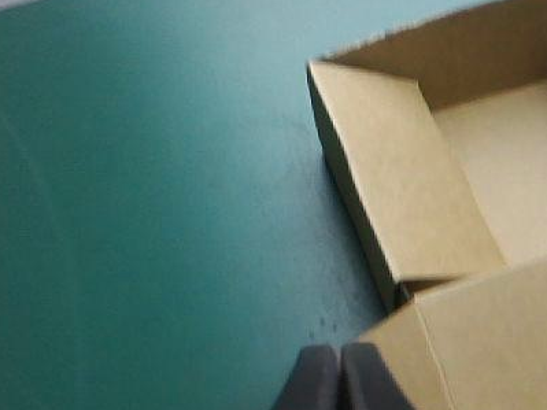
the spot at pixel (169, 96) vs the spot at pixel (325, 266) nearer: The spot at pixel (325, 266).
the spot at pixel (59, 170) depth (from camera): 0.576 meters.
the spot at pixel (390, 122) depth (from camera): 0.469 meters.
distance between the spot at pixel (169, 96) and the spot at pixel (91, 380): 0.251 meters.
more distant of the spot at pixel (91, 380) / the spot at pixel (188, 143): The spot at pixel (188, 143).
